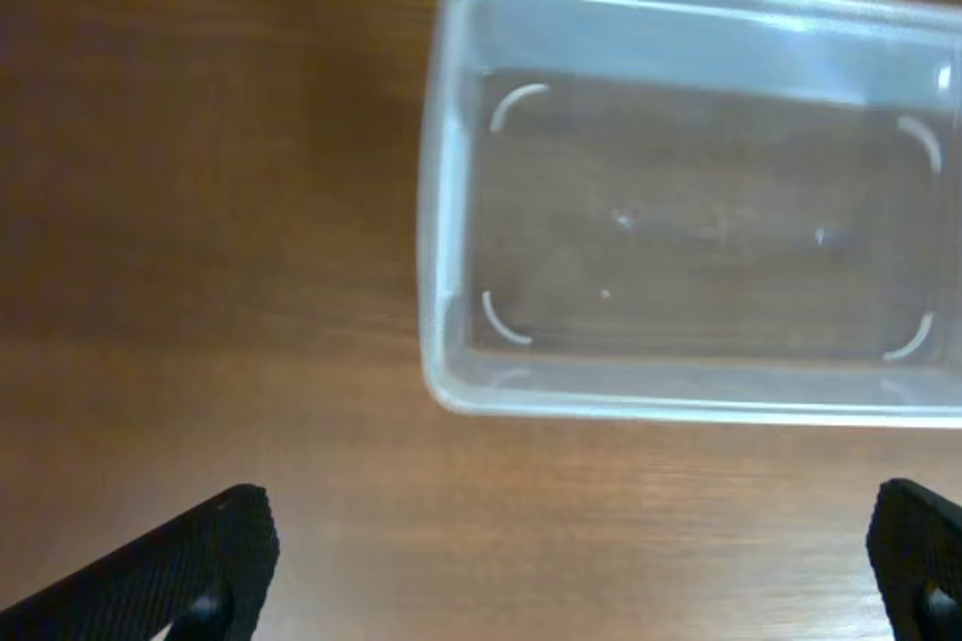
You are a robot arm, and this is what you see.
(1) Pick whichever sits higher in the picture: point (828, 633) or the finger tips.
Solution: the finger tips
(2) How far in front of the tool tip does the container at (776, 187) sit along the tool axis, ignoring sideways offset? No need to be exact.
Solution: 12 in
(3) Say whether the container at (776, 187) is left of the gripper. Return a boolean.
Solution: false
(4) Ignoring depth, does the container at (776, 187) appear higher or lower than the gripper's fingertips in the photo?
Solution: higher
